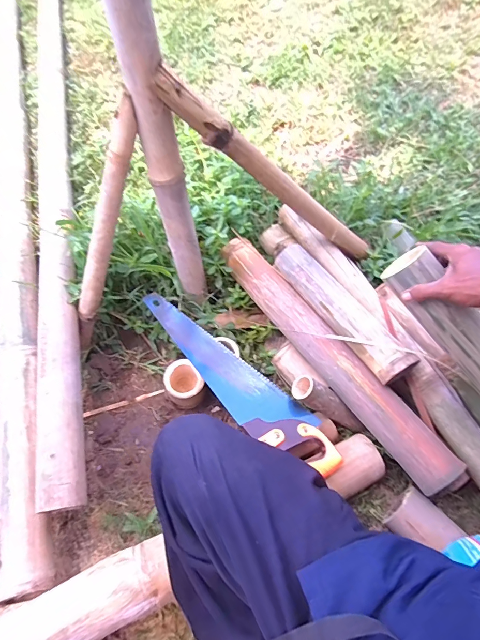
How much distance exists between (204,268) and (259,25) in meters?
1.14

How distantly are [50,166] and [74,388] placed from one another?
623 millimetres

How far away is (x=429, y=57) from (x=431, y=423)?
49.79 inches

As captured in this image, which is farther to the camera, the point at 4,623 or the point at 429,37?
the point at 429,37

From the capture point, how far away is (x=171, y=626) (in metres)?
0.62

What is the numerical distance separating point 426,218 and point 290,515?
31.19 inches

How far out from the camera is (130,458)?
2.526 feet

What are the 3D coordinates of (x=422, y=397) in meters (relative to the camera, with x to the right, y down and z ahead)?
(0.332, 0.142, 0.688)

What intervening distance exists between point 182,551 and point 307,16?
5.772 feet

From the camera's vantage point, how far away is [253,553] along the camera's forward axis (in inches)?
17.63

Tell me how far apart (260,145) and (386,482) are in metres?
0.93

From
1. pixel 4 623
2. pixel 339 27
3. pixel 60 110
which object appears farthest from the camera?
pixel 339 27

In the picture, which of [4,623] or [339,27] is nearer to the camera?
[4,623]

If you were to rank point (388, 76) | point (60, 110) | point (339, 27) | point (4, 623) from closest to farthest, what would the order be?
point (4, 623) → point (60, 110) → point (388, 76) → point (339, 27)

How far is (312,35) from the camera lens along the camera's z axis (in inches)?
53.42

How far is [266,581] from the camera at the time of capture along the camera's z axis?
43.5 centimetres

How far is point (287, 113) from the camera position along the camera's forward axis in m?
1.16

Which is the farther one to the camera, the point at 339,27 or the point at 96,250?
the point at 339,27

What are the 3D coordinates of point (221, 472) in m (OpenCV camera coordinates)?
(-0.025, 0.199, 0.491)

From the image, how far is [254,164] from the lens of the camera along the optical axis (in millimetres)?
604

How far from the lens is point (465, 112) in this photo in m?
1.14

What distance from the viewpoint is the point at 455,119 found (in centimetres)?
111.2

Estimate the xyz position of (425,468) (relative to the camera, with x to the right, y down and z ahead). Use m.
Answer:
(0.301, 0.240, 0.613)
